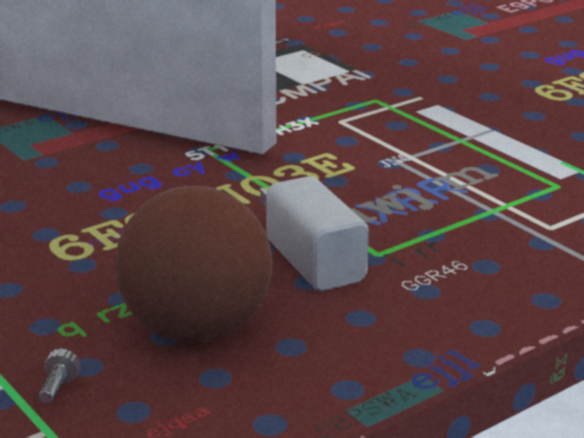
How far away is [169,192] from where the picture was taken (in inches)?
16.97

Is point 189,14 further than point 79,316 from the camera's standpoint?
Yes

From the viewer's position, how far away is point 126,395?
1.370 ft

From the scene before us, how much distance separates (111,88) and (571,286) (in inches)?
9.92

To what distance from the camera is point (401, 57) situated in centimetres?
71.3

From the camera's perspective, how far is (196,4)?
56.1 centimetres

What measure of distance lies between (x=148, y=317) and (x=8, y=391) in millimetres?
54

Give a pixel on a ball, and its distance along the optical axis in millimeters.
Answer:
(193, 264), 412 millimeters

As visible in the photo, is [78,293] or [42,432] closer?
[42,432]

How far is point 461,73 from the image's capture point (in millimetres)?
691

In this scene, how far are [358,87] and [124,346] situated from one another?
0.275 metres

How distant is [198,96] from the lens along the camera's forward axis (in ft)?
1.911

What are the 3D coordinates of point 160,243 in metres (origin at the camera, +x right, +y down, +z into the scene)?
(-0.045, 0.008, 0.415)

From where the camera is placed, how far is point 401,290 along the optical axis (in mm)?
479

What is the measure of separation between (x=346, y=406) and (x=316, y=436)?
1.9 centimetres

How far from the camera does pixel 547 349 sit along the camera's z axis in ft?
1.462

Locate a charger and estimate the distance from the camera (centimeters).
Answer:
(316, 233), 46.6 centimeters

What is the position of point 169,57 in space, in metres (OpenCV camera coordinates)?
(-0.059, -0.077, 0.580)

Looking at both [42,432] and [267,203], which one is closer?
[42,432]
